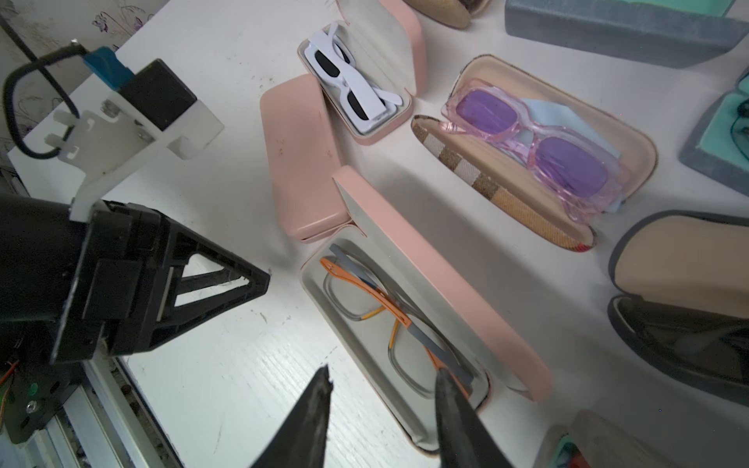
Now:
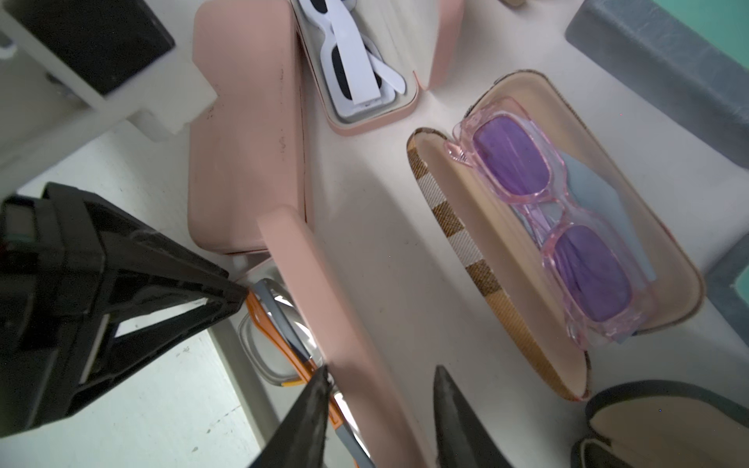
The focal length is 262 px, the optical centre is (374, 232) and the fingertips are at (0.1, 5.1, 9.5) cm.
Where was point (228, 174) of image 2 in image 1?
[300, 184]
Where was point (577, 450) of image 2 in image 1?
[612, 306]
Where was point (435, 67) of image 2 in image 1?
[417, 80]
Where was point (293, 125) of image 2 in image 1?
[334, 143]
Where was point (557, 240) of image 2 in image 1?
[535, 153]
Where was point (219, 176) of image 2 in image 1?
[294, 188]
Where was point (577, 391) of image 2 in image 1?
[583, 242]
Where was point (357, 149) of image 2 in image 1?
[380, 149]
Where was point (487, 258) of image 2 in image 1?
[485, 173]
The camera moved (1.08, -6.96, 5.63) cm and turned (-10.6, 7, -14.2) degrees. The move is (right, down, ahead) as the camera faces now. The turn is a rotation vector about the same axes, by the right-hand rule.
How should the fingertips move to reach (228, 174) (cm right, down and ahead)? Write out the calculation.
Same point in image 1: (300, 184)
Lens distortion: small
Without the rotation = (300, 184) rotated by (10.6, -7, 14.2) degrees = (281, 106)
Disparity in y = 106 - 174 = -68 px
Pixels from centre = 106 - 232 = -126 px
Depth = (focal length * move down - pixels from centre * move ahead) / disparity = (262 * (-6.96) - (-126) * 5.63) / (-68) = (-1823.52 - (-709.38)) / (-68) = -1114.14 / (-68) = 16.4 cm
Right of the camera ~ -9.2 cm
Down from the camera ~ -3.4 cm
Offset = (right, down, depth) - fingertips = (-9.2, -3.4, 16.4) - (0.1, 5.1, 9.5) = (-9.3, -8.5, 6.9) cm
Between the fingers? no
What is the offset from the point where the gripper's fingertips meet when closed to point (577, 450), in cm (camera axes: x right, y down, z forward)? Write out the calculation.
Same point in image 1: (612, 306)
Lens distortion: small
Without the rotation = (612, 306) rotated by (10.6, -7, 14.2) degrees = (534, 296)
Disparity in y = 296 - 450 = -154 px
Pixels from centre = 296 - 232 = 64 px
Depth = (focal length * move down - pixels from centre * move ahead) / disparity = (262 * (-6.96) - 64 * 5.63) / (-154) = (-1823.52 - 360.32) / (-154) = -2183.84 / (-154) = 14.2 cm
Right of the camera ~ 11.0 cm
Down from the camera ~ 11.0 cm
Offset = (right, down, depth) - fingertips = (11.0, 11.0, 14.2) - (0.1, 5.1, 9.5) = (10.9, 5.9, 4.7) cm
Between the fingers? no
